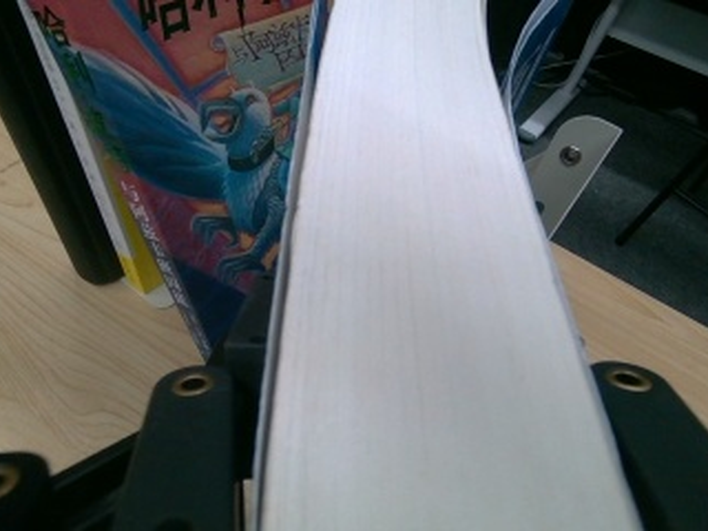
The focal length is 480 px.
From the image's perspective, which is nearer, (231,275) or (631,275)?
(231,275)

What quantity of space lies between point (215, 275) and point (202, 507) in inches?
7.46

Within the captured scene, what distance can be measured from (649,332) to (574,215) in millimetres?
1155

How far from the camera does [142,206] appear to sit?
0.193 metres

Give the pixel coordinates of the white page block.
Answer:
(428, 275)

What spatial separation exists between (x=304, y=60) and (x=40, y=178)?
152 mm

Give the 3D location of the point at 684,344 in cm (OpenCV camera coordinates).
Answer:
(24.7, 5.9, 36.4)

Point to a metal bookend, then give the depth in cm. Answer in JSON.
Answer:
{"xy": [571, 155], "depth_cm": 23.1}

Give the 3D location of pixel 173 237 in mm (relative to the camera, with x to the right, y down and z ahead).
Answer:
(-79, -12, 207)

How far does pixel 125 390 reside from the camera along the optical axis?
0.917 ft

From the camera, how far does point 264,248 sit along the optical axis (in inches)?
10.11

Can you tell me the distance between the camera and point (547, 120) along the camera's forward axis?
1.665 metres

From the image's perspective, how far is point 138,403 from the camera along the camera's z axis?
27.6 cm

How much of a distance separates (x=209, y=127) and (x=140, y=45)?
43 mm

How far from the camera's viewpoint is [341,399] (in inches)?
2.49

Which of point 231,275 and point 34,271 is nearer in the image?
point 231,275

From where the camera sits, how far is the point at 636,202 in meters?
1.497

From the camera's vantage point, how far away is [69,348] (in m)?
0.289

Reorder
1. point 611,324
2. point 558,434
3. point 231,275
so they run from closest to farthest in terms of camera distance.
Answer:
point 558,434, point 231,275, point 611,324
